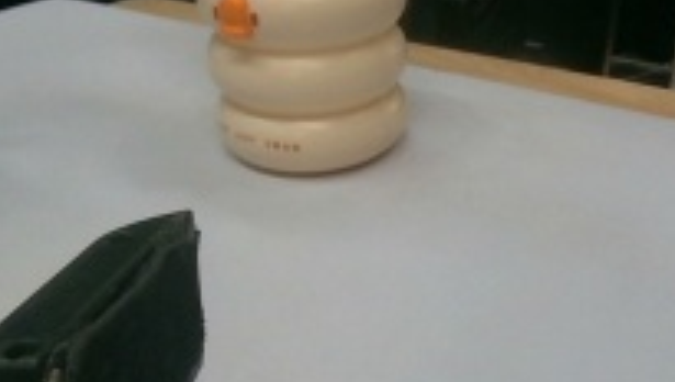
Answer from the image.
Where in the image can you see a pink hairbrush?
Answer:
not in this picture
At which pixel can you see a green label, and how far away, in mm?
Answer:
not found
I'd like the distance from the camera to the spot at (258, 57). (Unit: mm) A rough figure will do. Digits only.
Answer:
338
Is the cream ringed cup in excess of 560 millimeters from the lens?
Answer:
no
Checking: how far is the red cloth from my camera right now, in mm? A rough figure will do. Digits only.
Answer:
red cloth not visible
